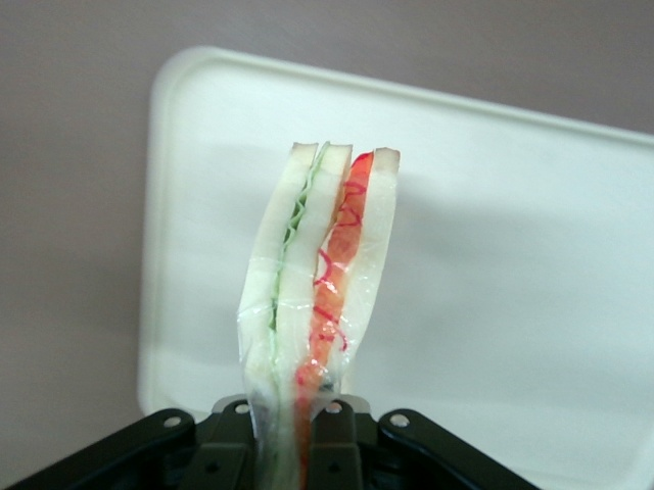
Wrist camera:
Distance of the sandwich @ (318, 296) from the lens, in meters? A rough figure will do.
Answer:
0.13
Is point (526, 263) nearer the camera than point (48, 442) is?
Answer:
Yes
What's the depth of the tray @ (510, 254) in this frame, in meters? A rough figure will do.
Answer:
0.25
